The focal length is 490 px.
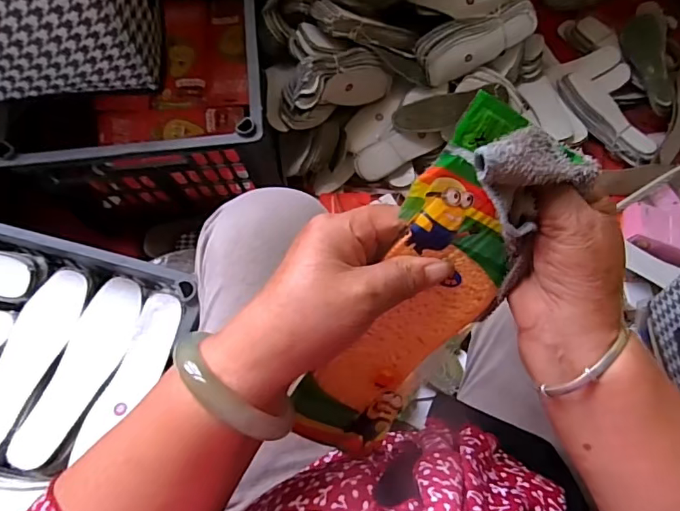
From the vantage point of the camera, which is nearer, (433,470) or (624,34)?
(433,470)

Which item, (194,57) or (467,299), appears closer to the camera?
(467,299)

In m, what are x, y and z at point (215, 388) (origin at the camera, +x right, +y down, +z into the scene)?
(-0.058, 0.065, 0.250)

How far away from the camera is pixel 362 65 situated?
0.86 m

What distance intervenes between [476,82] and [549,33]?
11.91 inches

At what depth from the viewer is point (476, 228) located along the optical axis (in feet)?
0.87

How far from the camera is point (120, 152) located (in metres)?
0.69

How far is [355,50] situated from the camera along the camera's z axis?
0.85 metres

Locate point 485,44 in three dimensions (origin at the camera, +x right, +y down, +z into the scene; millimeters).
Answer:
(276, -396, 889)

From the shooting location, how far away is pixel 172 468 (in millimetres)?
257

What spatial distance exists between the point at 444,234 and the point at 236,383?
0.429 ft

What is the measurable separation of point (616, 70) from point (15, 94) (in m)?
1.03

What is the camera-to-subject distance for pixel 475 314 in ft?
0.95

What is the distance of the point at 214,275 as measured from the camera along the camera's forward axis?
43.3 cm

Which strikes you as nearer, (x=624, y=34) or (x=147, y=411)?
(x=147, y=411)

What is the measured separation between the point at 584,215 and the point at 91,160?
2.110 feet

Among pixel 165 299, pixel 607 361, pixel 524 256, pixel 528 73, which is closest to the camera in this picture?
pixel 607 361

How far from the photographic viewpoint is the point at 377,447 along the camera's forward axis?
0.33 m

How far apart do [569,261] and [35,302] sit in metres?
0.67

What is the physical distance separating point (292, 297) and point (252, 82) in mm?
543

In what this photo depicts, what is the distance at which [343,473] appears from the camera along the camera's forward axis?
0.31 meters

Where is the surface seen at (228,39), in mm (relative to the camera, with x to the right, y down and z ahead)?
(-202, -410, 975)

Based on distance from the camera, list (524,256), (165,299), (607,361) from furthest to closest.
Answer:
(165,299) > (524,256) > (607,361)
